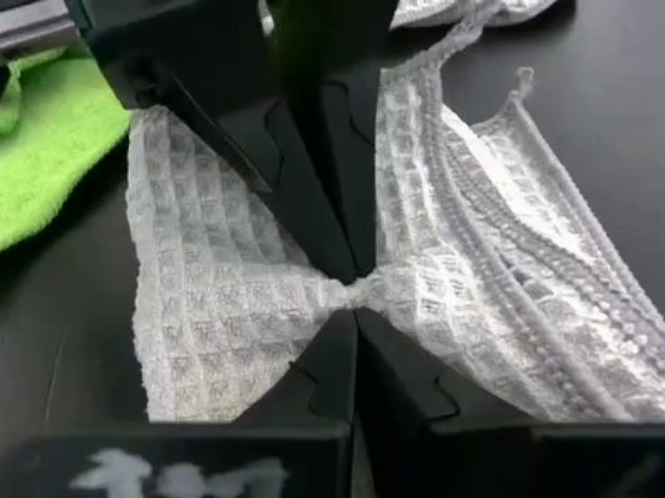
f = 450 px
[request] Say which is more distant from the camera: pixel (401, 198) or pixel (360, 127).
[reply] pixel (401, 198)
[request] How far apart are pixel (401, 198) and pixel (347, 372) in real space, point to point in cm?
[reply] 7.8
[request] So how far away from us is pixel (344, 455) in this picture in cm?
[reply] 3.5
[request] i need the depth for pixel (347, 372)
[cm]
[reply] 7.2
